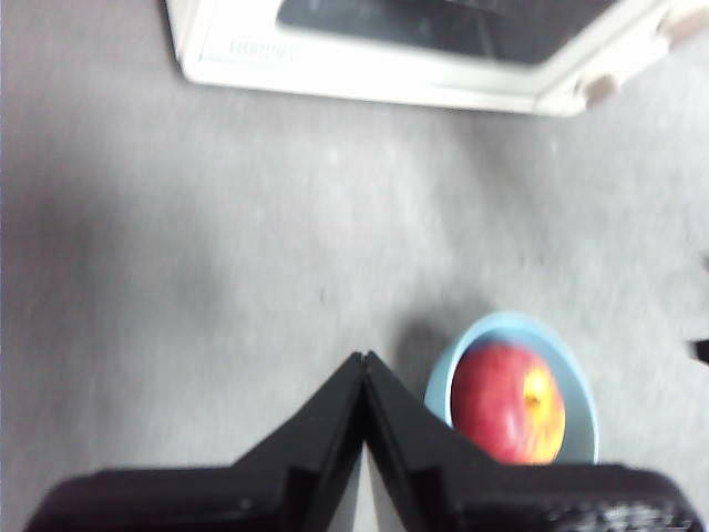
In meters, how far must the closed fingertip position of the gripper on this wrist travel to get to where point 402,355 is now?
0.223

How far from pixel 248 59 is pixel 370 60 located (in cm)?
7.9

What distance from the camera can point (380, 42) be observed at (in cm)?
31.7

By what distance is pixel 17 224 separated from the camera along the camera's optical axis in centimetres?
26.0

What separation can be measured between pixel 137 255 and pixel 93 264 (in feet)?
0.073

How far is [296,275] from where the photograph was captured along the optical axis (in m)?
0.324

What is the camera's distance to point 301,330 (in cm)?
31.4

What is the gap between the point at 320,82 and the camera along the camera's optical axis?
0.337 metres

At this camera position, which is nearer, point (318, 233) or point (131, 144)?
point (131, 144)

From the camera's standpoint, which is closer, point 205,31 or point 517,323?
point 205,31

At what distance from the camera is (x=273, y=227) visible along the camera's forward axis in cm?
32.7

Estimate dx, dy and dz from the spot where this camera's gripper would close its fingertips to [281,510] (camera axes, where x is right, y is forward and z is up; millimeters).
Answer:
(-9, -70, 4)

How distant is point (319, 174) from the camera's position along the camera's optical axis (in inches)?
14.01

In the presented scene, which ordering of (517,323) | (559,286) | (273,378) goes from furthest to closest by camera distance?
(559,286)
(517,323)
(273,378)

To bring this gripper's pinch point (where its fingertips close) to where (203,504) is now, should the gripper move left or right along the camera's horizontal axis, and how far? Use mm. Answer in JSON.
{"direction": "left", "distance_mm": 18}

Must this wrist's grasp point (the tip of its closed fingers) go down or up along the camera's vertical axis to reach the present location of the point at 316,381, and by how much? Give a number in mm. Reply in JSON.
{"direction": "down", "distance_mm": 41}

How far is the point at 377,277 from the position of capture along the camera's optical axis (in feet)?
1.155

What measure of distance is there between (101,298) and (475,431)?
0.216 meters

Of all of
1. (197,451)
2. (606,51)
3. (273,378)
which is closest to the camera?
(197,451)

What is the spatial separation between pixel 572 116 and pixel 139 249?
44.6cm

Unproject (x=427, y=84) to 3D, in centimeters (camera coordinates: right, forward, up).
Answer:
(4.7, 37.2, 13.4)

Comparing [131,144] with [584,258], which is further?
[584,258]

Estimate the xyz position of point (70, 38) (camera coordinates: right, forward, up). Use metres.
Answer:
(-0.176, 0.303, 0.138)

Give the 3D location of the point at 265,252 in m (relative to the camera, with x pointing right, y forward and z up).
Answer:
(-0.062, 0.319, 0.009)

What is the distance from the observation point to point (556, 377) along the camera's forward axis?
34.1 cm

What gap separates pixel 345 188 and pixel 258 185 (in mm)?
64

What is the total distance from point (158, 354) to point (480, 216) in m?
0.268
